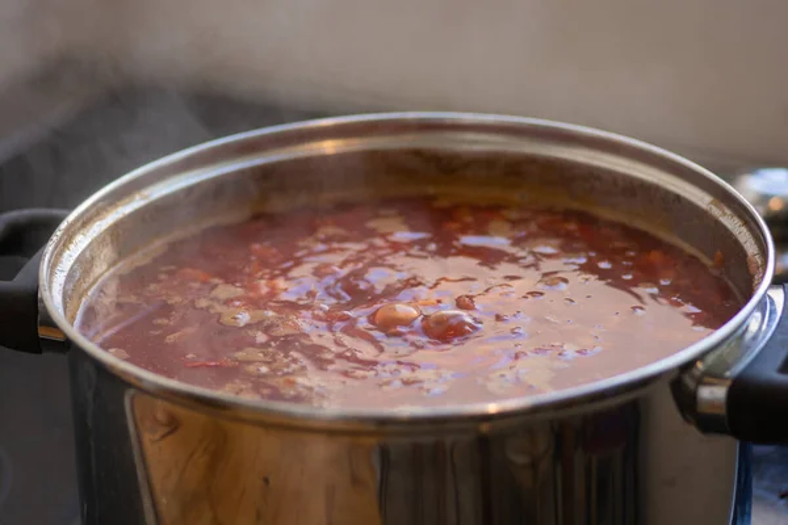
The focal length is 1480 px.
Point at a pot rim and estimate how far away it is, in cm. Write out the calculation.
Pixel: (413, 411)
Edge pixels: (50, 316), (770, 280)
Span in pixels = √((770 − 50)² + (316 − 280)²) = 721 px
Physical span ≈ 24.5 cm
Depth = focal length × physical span ÷ span in pixels = 1480 × 24.5 ÷ 721 = 50.3 cm
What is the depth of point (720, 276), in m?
0.696
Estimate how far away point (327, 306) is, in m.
0.685
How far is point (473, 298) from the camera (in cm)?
68.2
